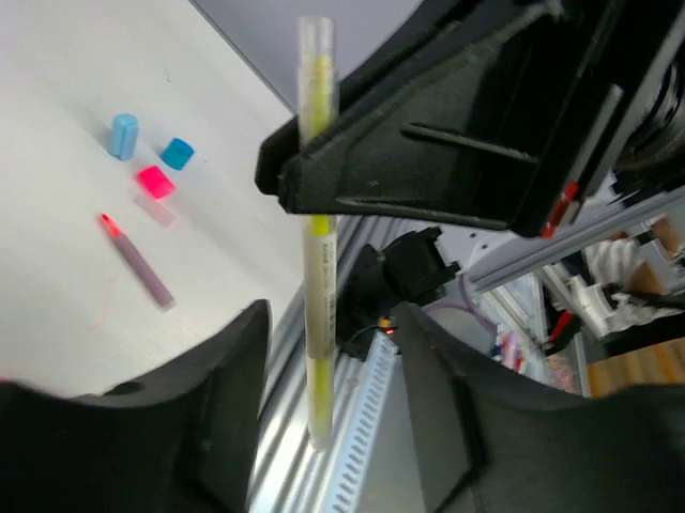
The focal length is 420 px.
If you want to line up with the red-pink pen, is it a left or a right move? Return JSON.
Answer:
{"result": "left"}
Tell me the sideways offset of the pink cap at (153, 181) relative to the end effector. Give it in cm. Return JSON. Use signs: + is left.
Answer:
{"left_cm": 19.5}
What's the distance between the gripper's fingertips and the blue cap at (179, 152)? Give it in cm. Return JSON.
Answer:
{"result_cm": 37.4}
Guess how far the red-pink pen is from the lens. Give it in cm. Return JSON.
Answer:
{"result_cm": 37.7}
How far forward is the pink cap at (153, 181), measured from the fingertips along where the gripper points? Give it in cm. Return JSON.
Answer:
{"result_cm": 25.4}
